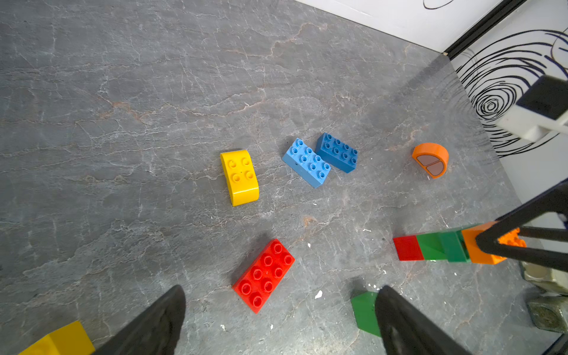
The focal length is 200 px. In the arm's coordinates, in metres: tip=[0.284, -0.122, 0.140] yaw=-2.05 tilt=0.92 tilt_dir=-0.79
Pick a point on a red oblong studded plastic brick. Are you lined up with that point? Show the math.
Red oblong studded plastic brick: at (255, 286)
Where the gripper would land if lowered straight down: (236, 278)
Error right in the picture ≈ 0.018 m
Error up in the picture ≈ -0.007 m
Picture right, in the arm's axes = (cos(yaw), sin(yaw)) = (cos(-2.05), sin(-2.05)) = (-0.461, -0.887)
Picture up, in the arm's axes = (-sin(yaw), cos(yaw)) = (0.887, -0.461)
Move = error right * picture right + error up * picture up = 0.018 * (-0.461, -0.887) + (-0.007) * (0.887, -0.461) = (-0.015, -0.013) m
New position = tip + move = (0.284, -0.122) + (-0.015, -0.013) = (0.269, -0.135) m
Distance to move = sqrt((-0.015)^2 + (-0.013)^2) = 0.01985 m
Lined up (within 0.02 m)? 0.01985 < 0.02, so yes
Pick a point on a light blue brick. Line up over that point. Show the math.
Light blue brick: at (306, 163)
Where the gripper would land if lowered straight down: (236, 278)
Error right in the picture ≈ 0.083 m
Error up in the picture ≈ 0.133 m
Picture right, in the arm's axes = (cos(yaw), sin(yaw)) = (cos(-2.05), sin(-2.05)) = (-0.461, -0.887)
Picture up, in the arm's axes = (-sin(yaw), cos(yaw)) = (0.887, -0.461)
Move = error right * picture right + error up * picture up = 0.083 * (-0.461, -0.887) + 0.133 * (0.887, -0.461) = (0.080, -0.135) m
New position = tip + move = (0.284, -0.122) + (0.080, -0.135) = (0.364, -0.257) m
Distance to move = sqrt(0.080^2 + (-0.135)^2) = 0.157 m
Lined up before moving (within 0.02 m)? 0.157 >= 0.02, so no
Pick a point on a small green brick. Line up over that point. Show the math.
Small green brick: at (429, 240)
Where the gripper would land if lowered straight down: (236, 278)
Error right in the picture ≈ 0.239 m
Error up in the picture ≈ 0.039 m
Picture right, in the arm's axes = (cos(yaw), sin(yaw)) = (cos(-2.05), sin(-2.05)) = (-0.461, -0.887)
Picture up, in the arm's axes = (-sin(yaw), cos(yaw)) = (0.887, -0.461)
Move = error right * picture right + error up * picture up = 0.239 * (-0.461, -0.887) + 0.039 * (0.887, -0.461) = (-0.076, -0.230) m
New position = tip + move = (0.284, -0.122) + (-0.076, -0.230) = (0.208, -0.352) m
Distance to move = sqrt((-0.076)^2 + (-0.230)^2) = 0.242 m
Lined up before moving (within 0.02 m)? 0.242 >= 0.02, so no
